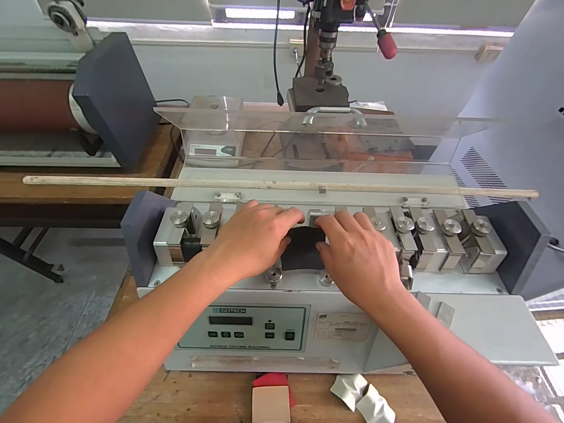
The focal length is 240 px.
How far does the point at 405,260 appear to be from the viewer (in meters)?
0.380

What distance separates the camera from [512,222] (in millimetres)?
373

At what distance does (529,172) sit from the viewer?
0.942 meters

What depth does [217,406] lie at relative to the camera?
0.475 m

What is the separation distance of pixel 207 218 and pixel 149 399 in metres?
0.405

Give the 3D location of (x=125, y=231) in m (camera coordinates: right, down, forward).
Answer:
(-0.210, 0.027, 0.322)

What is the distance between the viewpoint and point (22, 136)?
2.889ft

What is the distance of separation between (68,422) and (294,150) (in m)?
0.810

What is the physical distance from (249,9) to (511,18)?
4.320 feet

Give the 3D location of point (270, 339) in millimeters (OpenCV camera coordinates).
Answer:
(-19, 220, 414)

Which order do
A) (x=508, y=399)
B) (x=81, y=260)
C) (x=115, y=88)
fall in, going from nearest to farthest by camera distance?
(x=508, y=399) < (x=115, y=88) < (x=81, y=260)

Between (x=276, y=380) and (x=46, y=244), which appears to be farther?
(x=46, y=244)

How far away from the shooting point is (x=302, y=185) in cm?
47.5

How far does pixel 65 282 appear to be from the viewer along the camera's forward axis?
1.364m

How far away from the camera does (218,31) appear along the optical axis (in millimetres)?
1342

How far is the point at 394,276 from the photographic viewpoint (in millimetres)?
268

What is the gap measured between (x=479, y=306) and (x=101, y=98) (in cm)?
99.0

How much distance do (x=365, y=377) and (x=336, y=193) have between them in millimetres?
396

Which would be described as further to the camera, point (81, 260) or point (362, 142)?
point (81, 260)

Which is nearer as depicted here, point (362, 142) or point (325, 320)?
point (325, 320)

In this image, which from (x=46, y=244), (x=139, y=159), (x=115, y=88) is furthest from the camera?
(x=46, y=244)

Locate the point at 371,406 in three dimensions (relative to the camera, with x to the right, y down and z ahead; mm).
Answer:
(174, 380, 468)

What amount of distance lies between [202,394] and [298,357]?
21.8 cm
